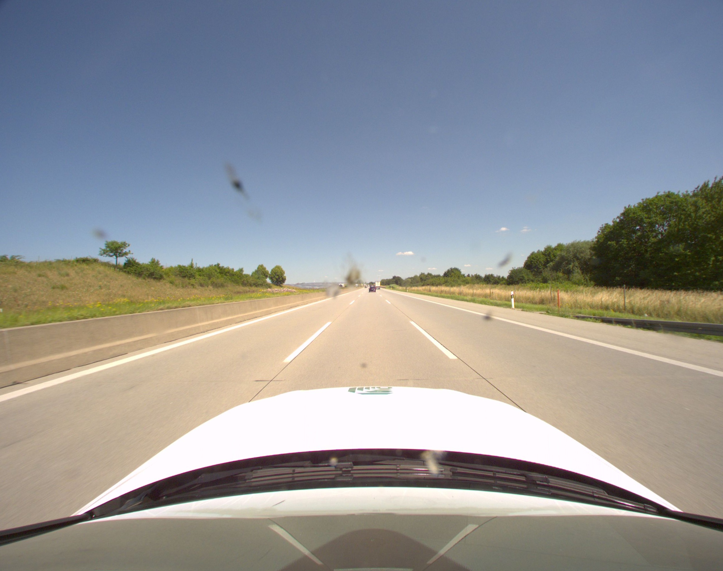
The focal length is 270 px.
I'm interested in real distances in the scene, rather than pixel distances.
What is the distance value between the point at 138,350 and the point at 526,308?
19.0 meters

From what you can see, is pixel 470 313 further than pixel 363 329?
Yes

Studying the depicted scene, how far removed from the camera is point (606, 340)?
703 centimetres

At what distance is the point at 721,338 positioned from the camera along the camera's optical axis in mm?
7303

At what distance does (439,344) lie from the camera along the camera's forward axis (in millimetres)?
6967

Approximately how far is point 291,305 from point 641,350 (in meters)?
18.7

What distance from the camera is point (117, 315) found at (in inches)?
266

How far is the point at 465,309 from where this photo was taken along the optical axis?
17061 mm

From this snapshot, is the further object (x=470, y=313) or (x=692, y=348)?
(x=470, y=313)

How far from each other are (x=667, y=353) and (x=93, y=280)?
172 ft

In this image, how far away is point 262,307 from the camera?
594 inches

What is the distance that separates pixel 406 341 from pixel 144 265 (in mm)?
55184

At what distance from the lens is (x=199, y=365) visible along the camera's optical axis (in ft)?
17.8

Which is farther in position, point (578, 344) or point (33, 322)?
point (578, 344)

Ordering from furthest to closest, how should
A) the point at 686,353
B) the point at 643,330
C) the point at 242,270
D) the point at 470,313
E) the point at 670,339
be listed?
the point at 242,270
the point at 470,313
the point at 643,330
the point at 670,339
the point at 686,353

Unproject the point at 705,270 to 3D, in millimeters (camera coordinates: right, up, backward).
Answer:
(38990, 1515, -31092)

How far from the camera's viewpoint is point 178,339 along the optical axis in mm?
8300

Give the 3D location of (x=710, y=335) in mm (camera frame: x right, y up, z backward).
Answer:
(9572, -1428, -7536)

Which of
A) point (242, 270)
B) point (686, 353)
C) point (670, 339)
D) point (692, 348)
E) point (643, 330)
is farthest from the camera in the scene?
point (242, 270)

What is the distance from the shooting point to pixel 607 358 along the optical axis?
5385 mm

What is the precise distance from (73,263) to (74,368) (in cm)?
4823

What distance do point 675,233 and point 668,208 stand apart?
21.1ft

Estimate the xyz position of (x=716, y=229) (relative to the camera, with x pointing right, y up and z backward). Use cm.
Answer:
(4113, 630, -3178)
